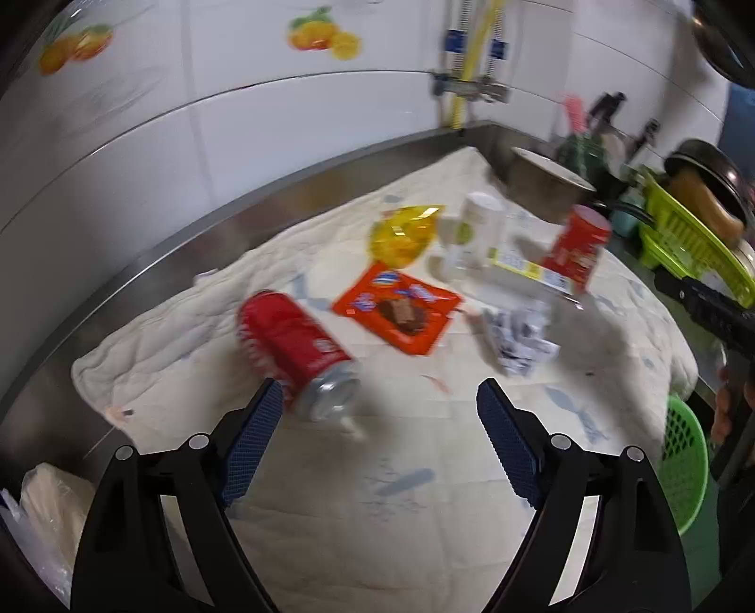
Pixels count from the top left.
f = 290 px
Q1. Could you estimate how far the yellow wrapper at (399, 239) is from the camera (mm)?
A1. 334mm

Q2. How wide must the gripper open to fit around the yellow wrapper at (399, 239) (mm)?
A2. 64mm

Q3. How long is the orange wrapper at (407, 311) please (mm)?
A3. 103mm

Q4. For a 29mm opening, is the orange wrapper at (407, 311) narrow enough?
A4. nope

